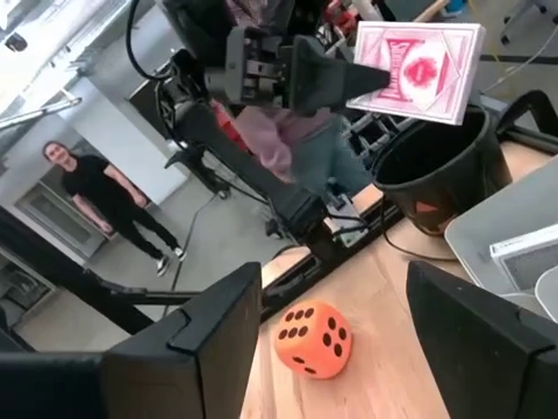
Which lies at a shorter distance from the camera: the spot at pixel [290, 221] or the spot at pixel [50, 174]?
spot at pixel [290, 221]

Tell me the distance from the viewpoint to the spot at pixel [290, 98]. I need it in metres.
0.31

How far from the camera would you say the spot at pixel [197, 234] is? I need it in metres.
4.43

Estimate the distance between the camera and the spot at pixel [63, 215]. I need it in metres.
4.94

